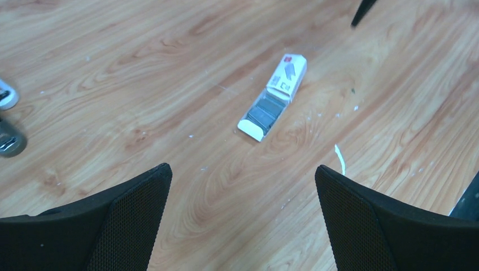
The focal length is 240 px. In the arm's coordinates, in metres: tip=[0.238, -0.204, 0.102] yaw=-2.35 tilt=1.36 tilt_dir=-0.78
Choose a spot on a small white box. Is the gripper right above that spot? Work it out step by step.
Small white box: pixel (273, 101)
Where the gripper would land: (242, 203)
Gap right in the image ≈ 0.033 m
Gap up in the image ≈ 0.111 m
Image right, in the arm's axes = (cos(yaw), sin(yaw)) = (cos(-2.35), sin(-2.35)) = (-0.703, -0.711)
Image up, in the arm's axes = (-sin(yaw), cos(yaw)) = (0.711, -0.703)
Move = gap right * image right + gap up * image up = 0.033 * (-0.703, -0.711) + 0.111 * (0.711, -0.703) = (0.056, -0.101) m
New position = tip + move = (0.238, -0.204) + (0.056, -0.101) = (0.294, -0.305) m
Length of the move = sqrt(0.056^2 + (-0.101)^2) = 0.115 m
Lined up (within 0.02 m)? 0.115 >= 0.02, so no
